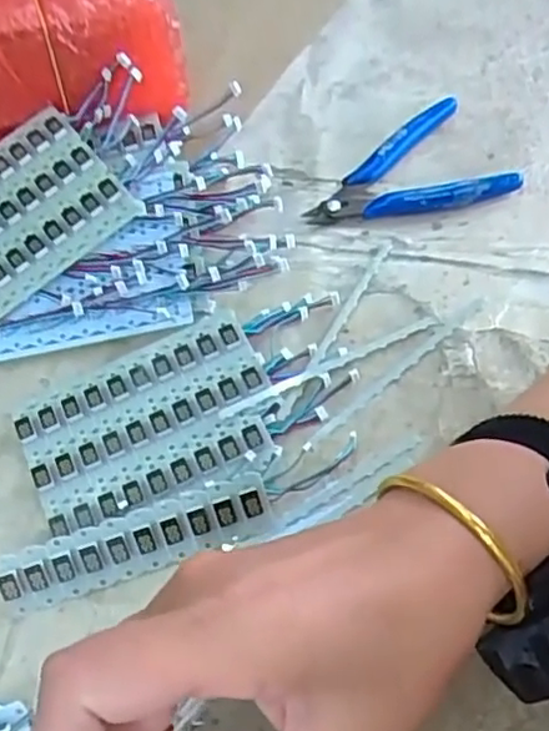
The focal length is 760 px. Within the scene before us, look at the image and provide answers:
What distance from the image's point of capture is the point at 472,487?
0.862ft

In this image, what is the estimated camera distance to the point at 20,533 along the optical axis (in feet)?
1.184

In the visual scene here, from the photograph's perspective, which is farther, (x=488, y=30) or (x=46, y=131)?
(x=488, y=30)

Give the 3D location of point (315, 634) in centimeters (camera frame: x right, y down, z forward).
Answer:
(1.1, 7.0, 19.0)

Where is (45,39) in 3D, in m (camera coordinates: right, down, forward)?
(-0.126, -0.178, 0.443)

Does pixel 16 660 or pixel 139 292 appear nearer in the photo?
pixel 16 660

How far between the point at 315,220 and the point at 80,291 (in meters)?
0.139

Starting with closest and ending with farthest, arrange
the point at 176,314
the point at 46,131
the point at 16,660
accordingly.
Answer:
the point at 16,660 → the point at 176,314 → the point at 46,131

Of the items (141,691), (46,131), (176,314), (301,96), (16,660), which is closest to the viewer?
(141,691)

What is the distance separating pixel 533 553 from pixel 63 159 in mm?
341

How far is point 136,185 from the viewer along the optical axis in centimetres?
45.0

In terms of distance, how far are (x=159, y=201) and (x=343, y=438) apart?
175 mm

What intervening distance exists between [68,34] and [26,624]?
318mm

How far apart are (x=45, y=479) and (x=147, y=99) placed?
24.7 cm

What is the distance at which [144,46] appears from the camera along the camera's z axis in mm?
460

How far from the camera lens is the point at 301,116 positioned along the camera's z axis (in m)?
0.513

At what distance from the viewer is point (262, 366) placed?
15.57 inches

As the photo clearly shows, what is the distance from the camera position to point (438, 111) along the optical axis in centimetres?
48.0

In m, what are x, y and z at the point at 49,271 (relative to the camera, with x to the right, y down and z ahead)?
(-0.124, -0.051, 0.427)

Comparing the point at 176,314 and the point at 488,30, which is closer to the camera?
the point at 176,314

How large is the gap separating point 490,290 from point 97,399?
0.715 feet

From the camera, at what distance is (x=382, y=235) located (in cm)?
44.4

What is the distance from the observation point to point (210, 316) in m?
0.422
